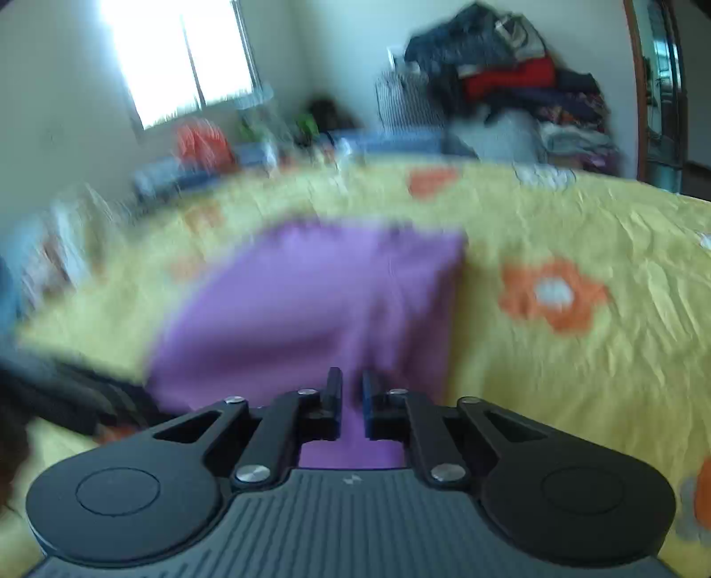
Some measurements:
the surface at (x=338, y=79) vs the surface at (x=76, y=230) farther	The surface at (x=338, y=79)
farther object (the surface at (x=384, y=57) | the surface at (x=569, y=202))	The surface at (x=384, y=57)
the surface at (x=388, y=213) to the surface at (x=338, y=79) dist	272.1 cm
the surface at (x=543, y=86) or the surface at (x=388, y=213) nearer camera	The surface at (x=388, y=213)
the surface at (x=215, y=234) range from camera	53.5 cm
